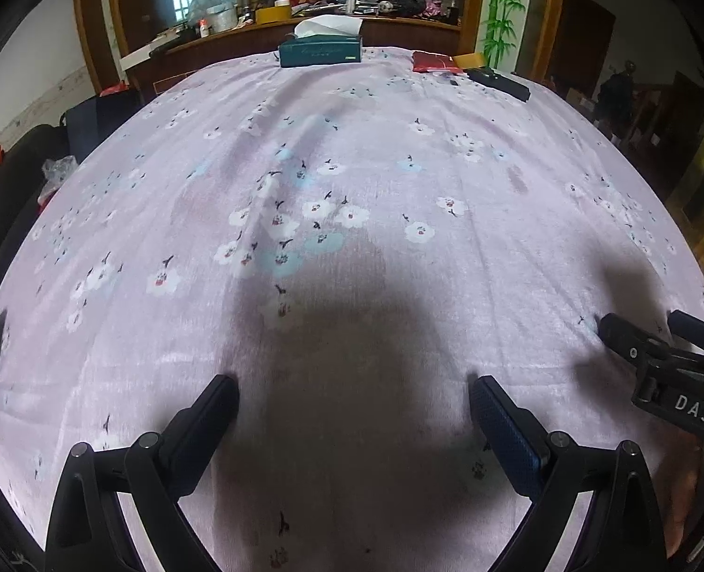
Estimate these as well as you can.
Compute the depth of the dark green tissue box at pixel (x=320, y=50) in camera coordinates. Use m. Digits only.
0.376
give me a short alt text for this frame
A black two-jaw gripper over a table covered with a floral cloth, with a few small items at the far edge.
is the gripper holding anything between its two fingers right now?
No, the jaws are open and empty.
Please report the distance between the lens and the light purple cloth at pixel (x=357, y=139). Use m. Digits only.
0.223
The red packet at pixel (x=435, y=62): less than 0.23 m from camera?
no
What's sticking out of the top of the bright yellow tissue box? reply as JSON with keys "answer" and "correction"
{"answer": "a white tissue", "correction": "the tissue box is dark green, not bright yellow"}
